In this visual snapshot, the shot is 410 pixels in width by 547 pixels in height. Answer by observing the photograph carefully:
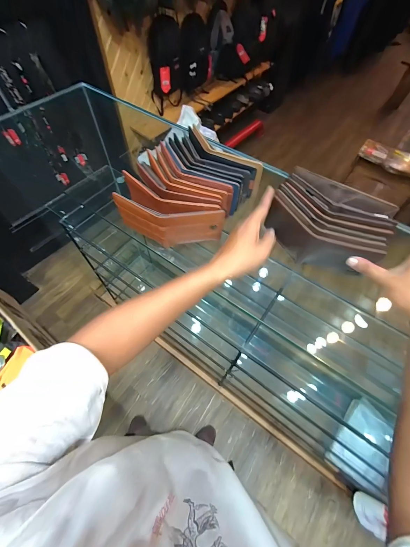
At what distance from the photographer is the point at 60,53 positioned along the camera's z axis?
1.137m

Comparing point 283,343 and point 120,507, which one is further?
point 283,343

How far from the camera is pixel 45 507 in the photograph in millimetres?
193

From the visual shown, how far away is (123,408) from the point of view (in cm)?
132.5

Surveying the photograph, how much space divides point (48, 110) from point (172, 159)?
48.21 inches

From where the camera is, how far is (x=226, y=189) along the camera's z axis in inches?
18.28

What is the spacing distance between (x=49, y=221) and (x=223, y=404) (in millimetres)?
1568

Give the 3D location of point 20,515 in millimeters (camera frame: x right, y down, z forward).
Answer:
(-142, 186, 183)

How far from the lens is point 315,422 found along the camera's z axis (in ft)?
3.744

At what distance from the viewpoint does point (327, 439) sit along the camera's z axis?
1.101m

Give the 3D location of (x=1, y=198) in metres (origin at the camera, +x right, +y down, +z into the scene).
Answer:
(-1.096, -0.403, 1.285)

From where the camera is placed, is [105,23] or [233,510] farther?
[105,23]

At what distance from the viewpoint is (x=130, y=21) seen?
128.1cm

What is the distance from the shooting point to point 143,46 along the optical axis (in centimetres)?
142.1

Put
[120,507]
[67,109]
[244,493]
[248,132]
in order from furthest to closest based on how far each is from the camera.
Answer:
[248,132]
[67,109]
[244,493]
[120,507]

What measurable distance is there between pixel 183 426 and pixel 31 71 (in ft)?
6.256

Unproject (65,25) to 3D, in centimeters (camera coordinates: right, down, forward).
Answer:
(-63.4, -112.9, 108.8)

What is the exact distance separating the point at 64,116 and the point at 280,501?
228.5 cm

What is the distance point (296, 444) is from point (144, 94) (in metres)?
2.260

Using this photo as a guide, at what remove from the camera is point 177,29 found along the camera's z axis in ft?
4.622

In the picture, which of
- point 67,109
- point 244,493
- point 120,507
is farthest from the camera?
point 67,109

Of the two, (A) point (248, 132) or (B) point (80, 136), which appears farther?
(A) point (248, 132)

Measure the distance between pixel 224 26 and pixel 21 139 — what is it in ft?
4.990
